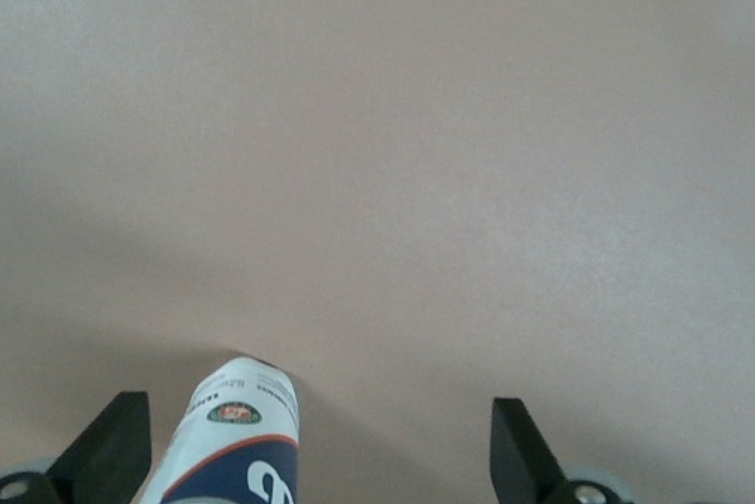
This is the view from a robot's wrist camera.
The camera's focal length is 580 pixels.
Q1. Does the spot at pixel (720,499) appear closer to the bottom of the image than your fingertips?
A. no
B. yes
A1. B. yes

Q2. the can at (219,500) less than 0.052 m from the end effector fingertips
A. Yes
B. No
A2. B. No

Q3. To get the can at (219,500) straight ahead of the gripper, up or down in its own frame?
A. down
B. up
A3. A. down

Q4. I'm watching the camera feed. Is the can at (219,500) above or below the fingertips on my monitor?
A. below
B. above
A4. A. below

